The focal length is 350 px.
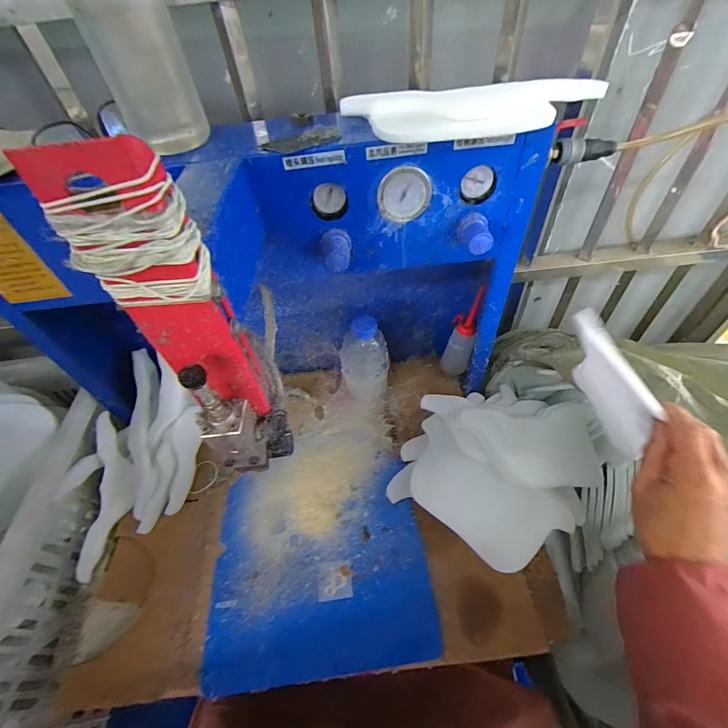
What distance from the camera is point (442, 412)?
592mm

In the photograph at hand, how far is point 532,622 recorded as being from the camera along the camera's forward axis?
17.62 inches

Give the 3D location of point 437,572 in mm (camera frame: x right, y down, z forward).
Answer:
(101, 285, 484)

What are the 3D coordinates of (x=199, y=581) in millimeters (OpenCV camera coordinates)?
(-232, 306, 497)

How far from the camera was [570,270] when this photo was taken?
25.18 inches

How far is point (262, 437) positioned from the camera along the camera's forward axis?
12.71 inches

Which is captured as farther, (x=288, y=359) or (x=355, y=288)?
(x=288, y=359)

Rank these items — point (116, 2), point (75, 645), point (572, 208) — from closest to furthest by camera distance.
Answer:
1. point (116, 2)
2. point (75, 645)
3. point (572, 208)

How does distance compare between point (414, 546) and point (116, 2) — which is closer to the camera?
point (116, 2)

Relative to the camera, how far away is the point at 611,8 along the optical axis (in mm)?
384

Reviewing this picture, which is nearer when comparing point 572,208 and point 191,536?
point 191,536

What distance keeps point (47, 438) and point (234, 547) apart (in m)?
0.32

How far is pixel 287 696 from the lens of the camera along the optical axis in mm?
493

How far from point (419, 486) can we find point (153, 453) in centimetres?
42.6

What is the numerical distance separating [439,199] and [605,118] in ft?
1.02

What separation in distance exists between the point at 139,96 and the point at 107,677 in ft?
2.15

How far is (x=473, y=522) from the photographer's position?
1.654 feet

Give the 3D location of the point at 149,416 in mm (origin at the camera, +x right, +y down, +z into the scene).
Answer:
(-375, 91, 618)

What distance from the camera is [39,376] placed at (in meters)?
0.63

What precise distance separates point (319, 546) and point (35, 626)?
403mm

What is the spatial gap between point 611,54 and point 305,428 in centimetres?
69.1

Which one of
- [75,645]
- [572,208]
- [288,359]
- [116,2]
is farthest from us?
[288,359]

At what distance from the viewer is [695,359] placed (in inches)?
22.35
